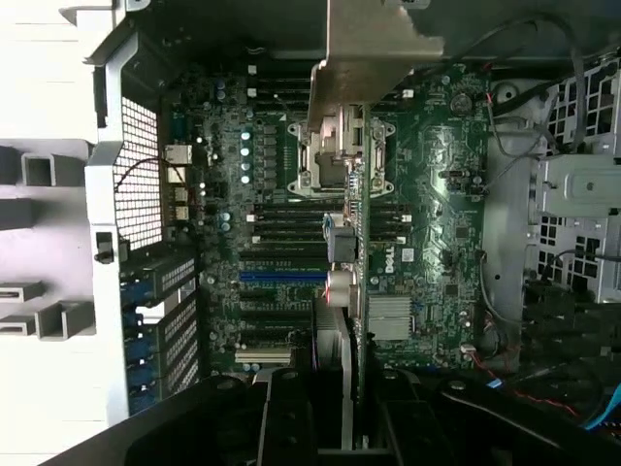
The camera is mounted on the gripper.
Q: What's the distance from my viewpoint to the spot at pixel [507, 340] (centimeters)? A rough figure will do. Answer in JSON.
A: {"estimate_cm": 39}
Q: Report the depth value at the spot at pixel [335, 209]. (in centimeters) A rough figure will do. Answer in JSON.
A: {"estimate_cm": 38}
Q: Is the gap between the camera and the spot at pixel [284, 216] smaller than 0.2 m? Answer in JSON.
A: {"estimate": false}
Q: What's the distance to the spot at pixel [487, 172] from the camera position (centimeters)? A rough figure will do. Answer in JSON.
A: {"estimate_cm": 38}
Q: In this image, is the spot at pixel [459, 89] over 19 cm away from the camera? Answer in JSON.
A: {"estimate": true}
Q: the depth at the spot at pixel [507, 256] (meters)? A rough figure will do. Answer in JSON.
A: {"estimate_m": 0.40}
